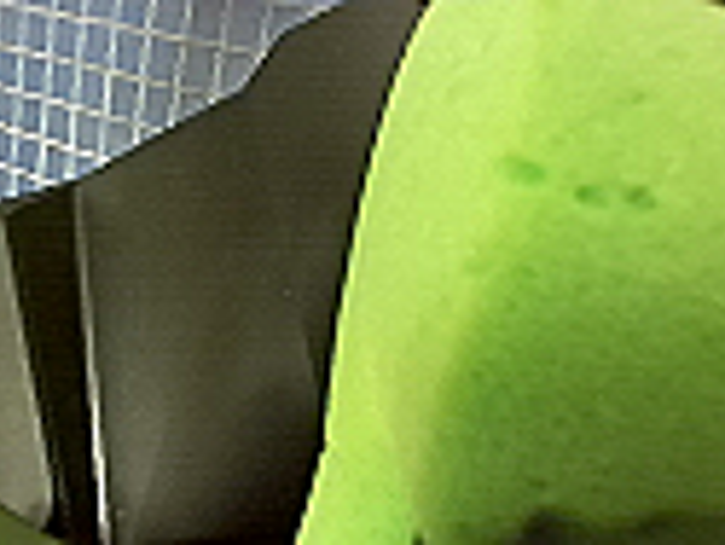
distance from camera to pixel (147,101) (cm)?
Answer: 60.0 cm
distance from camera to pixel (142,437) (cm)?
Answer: 30.7 cm
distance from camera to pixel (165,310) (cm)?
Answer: 30.7 cm
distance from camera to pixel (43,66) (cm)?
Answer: 66.1 cm
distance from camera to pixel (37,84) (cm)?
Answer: 67.0 cm
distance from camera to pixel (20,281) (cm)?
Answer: 32.0 cm
